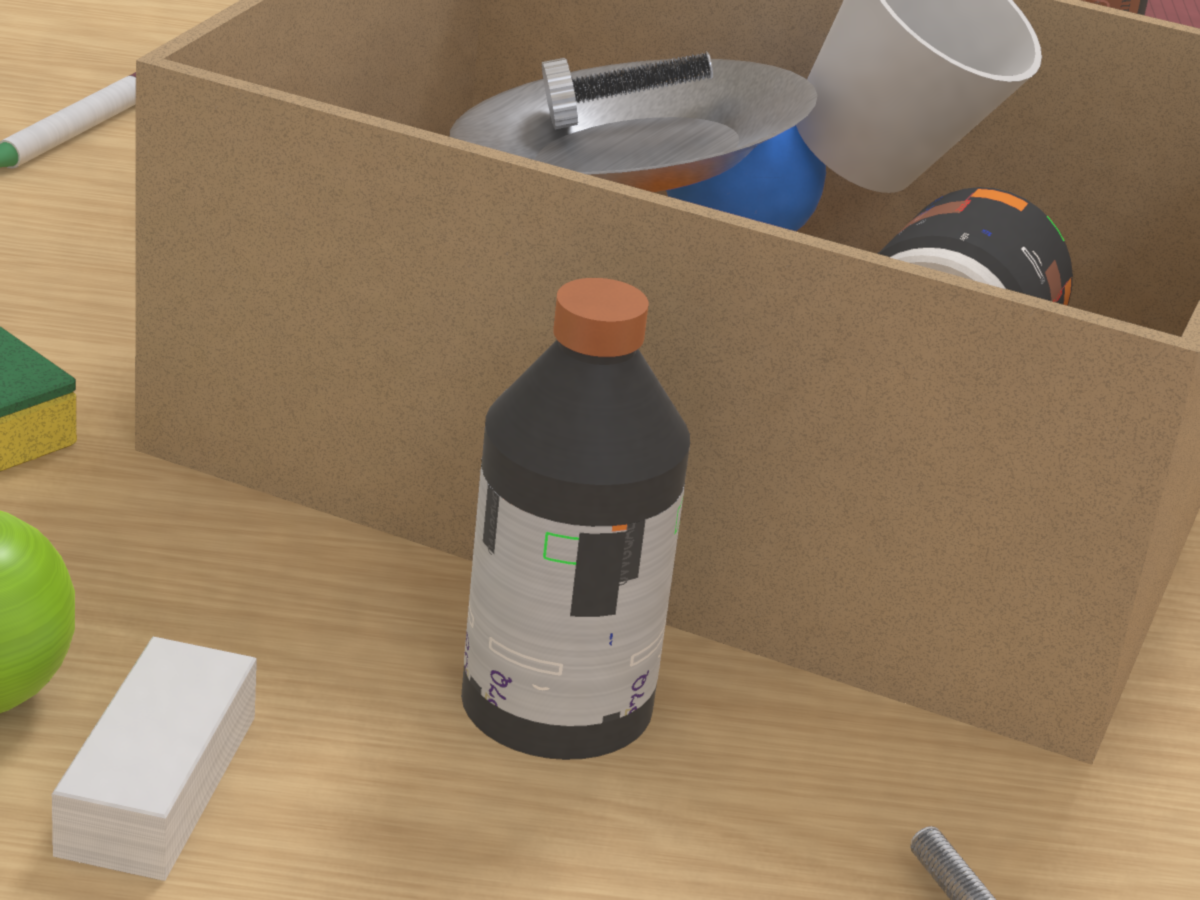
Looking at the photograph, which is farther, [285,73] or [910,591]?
[285,73]

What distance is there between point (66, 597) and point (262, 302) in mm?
160

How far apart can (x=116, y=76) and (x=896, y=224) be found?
44.4cm

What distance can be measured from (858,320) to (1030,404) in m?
0.065

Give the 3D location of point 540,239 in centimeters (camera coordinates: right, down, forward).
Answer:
(-2.1, -7.5, 87.0)

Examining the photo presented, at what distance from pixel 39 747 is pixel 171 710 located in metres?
0.054

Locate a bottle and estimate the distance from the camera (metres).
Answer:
[575, 537], 0.801 metres

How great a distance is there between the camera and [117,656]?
0.874 meters

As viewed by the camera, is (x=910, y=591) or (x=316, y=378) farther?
(x=316, y=378)

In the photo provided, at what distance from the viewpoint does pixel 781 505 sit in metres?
0.880

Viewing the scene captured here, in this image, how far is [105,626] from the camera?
0.889m

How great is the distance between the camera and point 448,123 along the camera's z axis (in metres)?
1.179

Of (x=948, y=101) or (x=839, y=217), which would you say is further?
(x=839, y=217)

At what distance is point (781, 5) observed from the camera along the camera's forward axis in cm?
111.2

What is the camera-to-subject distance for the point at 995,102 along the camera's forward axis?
100.6 centimetres

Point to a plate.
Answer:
[648, 124]

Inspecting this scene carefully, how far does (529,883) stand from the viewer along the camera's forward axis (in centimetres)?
79.3

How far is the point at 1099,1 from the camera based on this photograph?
1.353 m

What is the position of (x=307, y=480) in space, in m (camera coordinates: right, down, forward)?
(-0.115, 0.012, 0.964)
